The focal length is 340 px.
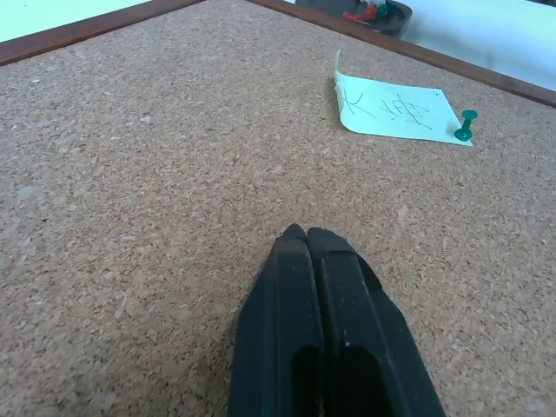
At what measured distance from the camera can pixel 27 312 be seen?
83 millimetres

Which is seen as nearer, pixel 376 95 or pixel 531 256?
pixel 531 256

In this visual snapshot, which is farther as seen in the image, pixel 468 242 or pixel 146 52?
pixel 146 52

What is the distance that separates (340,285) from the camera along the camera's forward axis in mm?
70

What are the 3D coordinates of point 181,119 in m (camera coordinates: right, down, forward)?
(-0.041, -0.039, 0.143)

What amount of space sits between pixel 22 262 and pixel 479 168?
0.170 m

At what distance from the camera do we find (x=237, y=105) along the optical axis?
156mm

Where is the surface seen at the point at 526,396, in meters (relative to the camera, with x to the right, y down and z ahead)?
(0.062, 0.046, 0.085)

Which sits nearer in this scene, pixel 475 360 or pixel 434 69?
pixel 475 360

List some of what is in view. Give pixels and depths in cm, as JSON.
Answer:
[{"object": "green pin", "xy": [467, 127], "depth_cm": 15.9}]

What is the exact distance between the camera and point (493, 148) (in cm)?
15.9

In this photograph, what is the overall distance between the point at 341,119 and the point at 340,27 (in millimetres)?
115

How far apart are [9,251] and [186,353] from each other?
2.28 inches

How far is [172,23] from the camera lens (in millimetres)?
209

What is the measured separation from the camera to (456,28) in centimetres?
28.8

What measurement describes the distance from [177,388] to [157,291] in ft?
0.084

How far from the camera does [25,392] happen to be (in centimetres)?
7.2

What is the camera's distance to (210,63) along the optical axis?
18.0 centimetres
